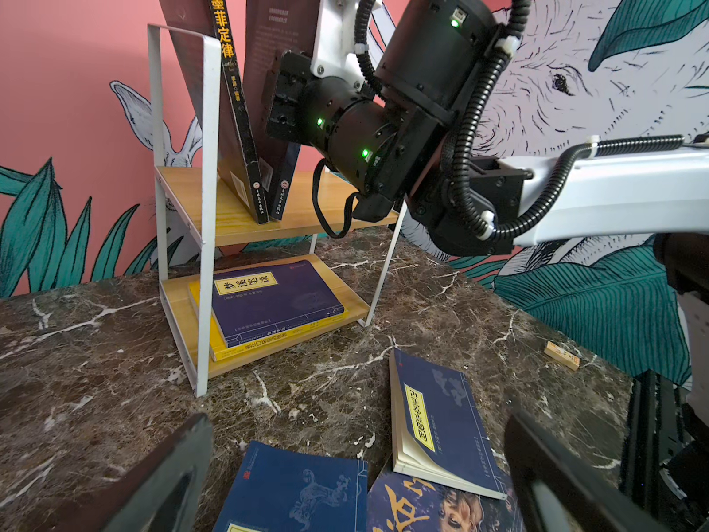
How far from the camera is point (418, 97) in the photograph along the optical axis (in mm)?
179

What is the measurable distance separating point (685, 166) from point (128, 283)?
0.68m

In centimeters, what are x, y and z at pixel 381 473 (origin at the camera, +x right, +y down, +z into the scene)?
(3.0, 21.5, 33.8)

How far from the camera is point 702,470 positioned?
0.39 metres

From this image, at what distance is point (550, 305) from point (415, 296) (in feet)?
1.23

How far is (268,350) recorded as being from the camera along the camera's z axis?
0.42 m

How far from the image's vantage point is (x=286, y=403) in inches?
15.69

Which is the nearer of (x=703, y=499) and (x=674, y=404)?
(x=703, y=499)

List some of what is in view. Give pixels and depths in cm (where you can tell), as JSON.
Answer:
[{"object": "yellow book", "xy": [215, 342]}, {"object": "navy book", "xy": [270, 295], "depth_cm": 46.7}, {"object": "dark book", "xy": [266, 32]}]

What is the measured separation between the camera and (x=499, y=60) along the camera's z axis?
16.8 cm

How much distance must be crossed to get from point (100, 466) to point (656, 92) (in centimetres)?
100.2

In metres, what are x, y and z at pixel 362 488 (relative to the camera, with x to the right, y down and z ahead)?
(0.008, 0.208, 0.305)

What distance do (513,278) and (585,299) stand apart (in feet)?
0.53

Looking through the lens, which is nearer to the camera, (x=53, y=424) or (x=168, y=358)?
(x=53, y=424)

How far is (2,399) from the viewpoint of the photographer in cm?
32.5

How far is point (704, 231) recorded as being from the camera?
0.713ft

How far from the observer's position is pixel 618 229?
21.9 centimetres
